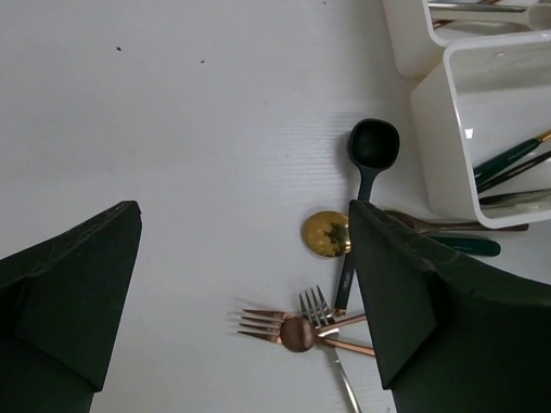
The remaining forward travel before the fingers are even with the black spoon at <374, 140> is 17.8 centimeters.
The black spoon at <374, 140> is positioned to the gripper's right.
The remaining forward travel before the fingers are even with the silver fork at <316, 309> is 5.2 centimeters.
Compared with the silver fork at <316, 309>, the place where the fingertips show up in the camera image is higher.
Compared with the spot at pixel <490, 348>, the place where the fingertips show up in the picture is higher.
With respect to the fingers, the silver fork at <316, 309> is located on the right.
